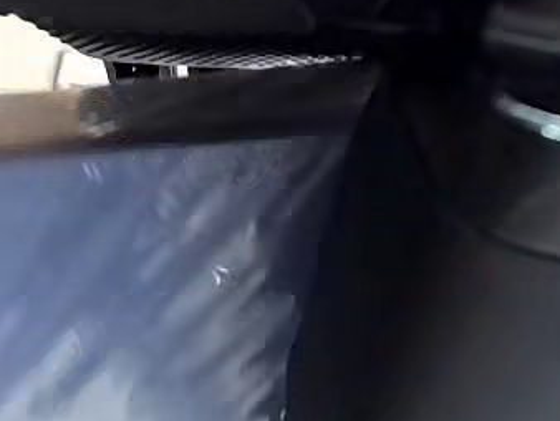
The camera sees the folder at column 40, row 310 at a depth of 3 inches.
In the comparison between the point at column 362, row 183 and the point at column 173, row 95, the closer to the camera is the point at column 362, row 183.
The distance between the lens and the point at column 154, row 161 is 3 inches.
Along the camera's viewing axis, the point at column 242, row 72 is 3 inches out.
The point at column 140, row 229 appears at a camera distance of 3 inches.
